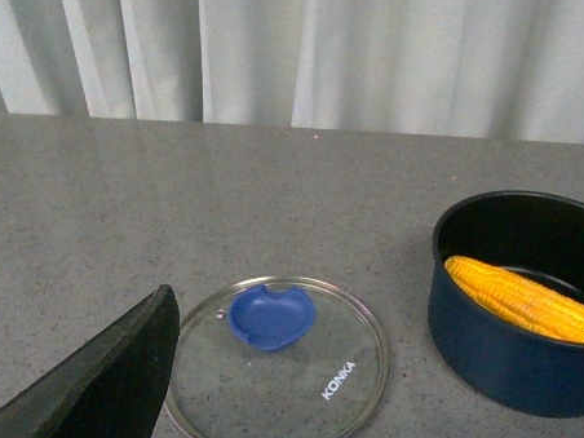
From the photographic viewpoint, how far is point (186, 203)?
584mm

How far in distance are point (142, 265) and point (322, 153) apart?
288 millimetres

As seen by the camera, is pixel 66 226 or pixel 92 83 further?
pixel 92 83

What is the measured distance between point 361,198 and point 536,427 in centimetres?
30.5

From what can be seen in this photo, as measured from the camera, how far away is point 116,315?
0.439 m

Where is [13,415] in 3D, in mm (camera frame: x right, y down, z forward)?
(-36, 25, 70)

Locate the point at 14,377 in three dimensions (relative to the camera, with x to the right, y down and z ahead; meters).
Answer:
(-0.199, 0.114, 0.390)

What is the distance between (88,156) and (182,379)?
0.409 m

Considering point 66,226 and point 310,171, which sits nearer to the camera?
point 66,226

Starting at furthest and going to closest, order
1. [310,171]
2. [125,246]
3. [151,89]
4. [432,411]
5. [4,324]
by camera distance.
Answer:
1. [151,89]
2. [310,171]
3. [125,246]
4. [4,324]
5. [432,411]

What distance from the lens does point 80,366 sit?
0.258ft

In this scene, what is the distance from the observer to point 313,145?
0.697 metres

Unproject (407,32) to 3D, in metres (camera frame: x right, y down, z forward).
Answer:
(0.148, -0.237, 0.639)

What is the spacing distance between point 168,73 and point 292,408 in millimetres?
505

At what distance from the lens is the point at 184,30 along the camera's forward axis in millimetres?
685

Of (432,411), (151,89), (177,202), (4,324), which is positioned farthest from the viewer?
(151,89)

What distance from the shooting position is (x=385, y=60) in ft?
2.229

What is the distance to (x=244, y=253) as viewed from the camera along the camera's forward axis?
50.3 centimetres

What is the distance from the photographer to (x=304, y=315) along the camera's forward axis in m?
0.360

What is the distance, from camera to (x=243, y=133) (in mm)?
736

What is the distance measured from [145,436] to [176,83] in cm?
67.7

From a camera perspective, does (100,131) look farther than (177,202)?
Yes

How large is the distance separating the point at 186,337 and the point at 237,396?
0.226ft
